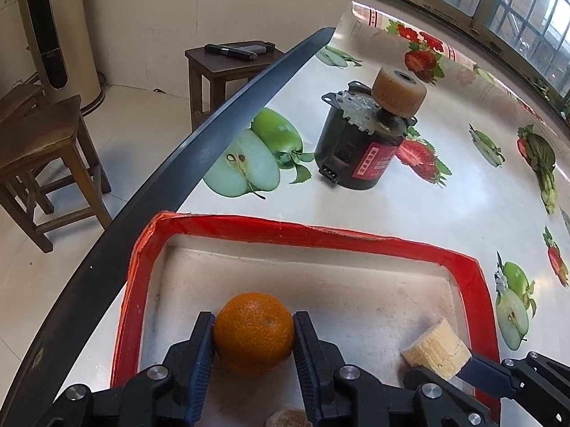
<question>Ignore everything else; how wide is the round orange mandarin? Roughly is fine.</question>
<answer>3 centimeters</answer>
<question>Find the distance between the round orange mandarin and the camera. Roughly is fine.</question>
<answer>10 centimeters</answer>
